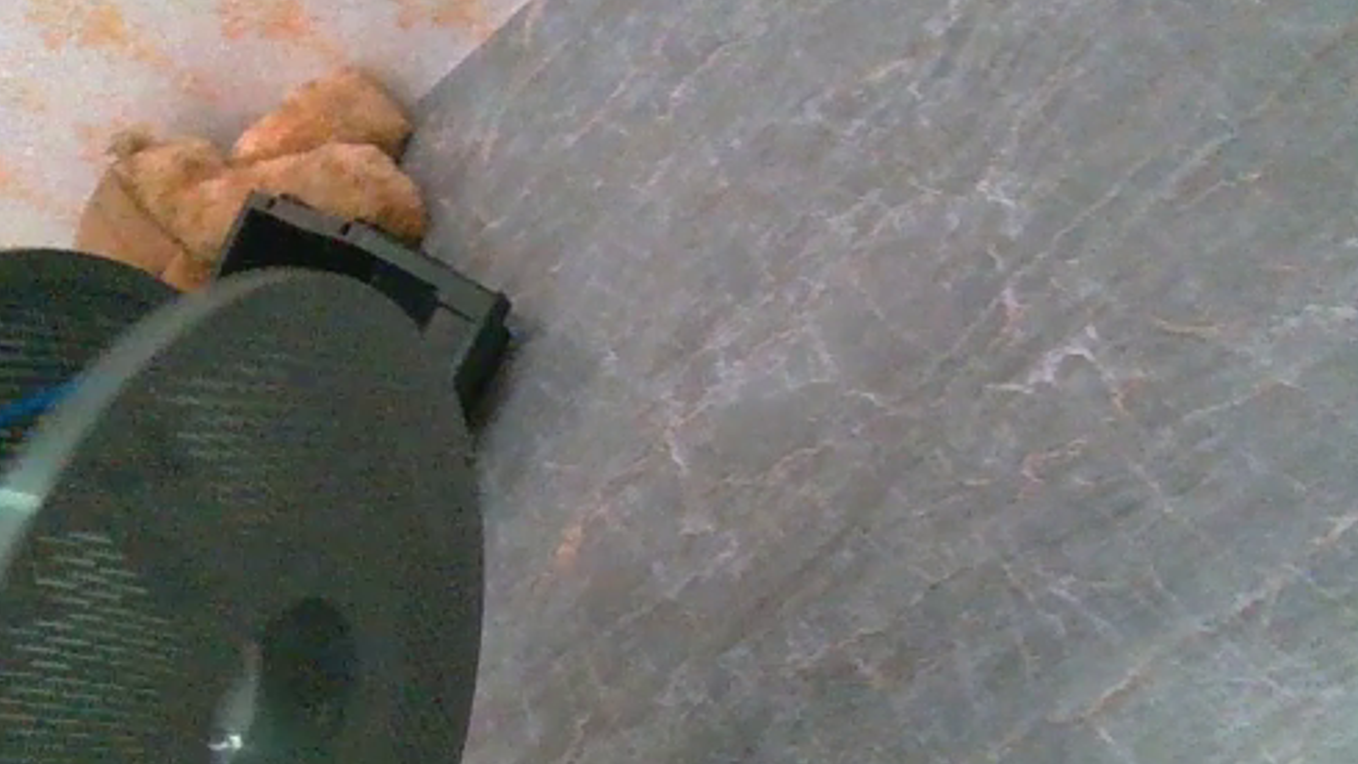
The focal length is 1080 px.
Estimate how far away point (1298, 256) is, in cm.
28.7
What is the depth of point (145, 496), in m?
0.190
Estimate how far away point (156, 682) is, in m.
0.194
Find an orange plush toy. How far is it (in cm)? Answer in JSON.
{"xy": [161, 211], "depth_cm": 56.9}
